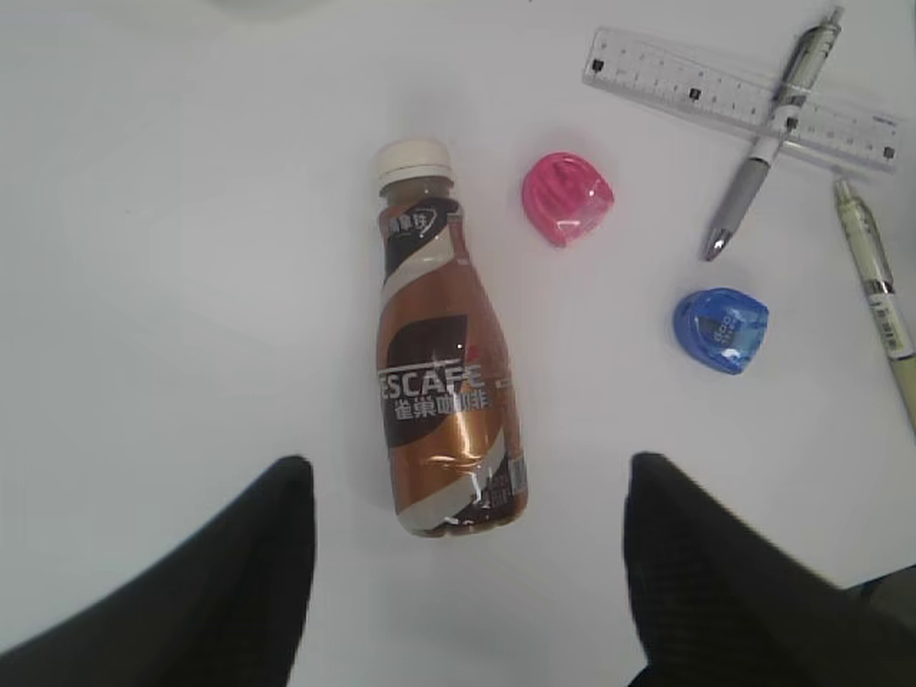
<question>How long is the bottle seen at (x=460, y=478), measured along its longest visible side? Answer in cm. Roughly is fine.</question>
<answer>around 16cm</answer>
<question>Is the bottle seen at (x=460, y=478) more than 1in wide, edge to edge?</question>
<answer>yes</answer>
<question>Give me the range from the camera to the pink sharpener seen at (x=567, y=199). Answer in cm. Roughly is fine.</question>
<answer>around 33cm</answer>
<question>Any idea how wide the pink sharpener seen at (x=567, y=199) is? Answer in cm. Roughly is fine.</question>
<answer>around 4cm</answer>
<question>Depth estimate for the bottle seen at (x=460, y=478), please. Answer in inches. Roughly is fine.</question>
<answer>around 11in</answer>
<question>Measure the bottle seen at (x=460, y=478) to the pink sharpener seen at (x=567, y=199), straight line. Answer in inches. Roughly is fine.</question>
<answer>around 6in</answer>
